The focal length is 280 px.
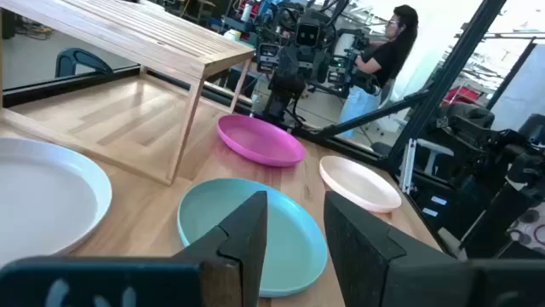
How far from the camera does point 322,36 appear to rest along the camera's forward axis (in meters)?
0.56

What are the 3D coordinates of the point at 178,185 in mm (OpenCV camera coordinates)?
(-132, 40, 378)

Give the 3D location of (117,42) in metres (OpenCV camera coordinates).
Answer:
(-0.172, -0.124, 0.299)

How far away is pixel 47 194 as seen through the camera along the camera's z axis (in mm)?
281

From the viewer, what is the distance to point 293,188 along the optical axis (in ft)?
1.62

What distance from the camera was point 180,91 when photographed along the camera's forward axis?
0.72 meters

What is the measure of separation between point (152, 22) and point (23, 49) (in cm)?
328.4

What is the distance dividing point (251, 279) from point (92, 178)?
1.039ft

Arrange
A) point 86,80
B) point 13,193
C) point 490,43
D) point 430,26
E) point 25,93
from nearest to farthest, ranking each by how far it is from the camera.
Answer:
point 13,193 < point 25,93 < point 86,80 < point 490,43 < point 430,26

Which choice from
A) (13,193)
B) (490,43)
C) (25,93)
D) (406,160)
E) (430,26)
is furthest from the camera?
(430,26)

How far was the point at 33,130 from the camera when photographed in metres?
0.35

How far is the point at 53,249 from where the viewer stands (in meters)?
0.23

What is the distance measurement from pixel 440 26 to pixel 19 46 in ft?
16.11

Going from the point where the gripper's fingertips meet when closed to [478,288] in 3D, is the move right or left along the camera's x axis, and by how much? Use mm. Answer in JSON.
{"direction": "right", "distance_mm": 18}

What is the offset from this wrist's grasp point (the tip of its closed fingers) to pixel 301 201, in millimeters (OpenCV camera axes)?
(36, 57, 351)

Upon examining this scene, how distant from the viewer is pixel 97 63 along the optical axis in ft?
1.91

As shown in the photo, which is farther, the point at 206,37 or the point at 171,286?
the point at 206,37

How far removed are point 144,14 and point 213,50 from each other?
15.5 centimetres

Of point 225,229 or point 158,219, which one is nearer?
point 225,229

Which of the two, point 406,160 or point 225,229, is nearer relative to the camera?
point 225,229

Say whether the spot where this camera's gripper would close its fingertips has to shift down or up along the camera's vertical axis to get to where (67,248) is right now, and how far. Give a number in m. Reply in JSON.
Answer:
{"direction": "down", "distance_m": 0.057}

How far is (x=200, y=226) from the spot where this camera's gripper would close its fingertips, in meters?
0.24

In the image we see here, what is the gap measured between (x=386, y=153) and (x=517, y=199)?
160.6 centimetres

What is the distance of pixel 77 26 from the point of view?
295mm

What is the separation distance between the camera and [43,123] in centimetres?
38.2

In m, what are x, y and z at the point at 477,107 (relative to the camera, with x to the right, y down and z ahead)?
(1.505, -0.356, 2.023)

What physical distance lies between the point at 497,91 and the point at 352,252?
3145 millimetres
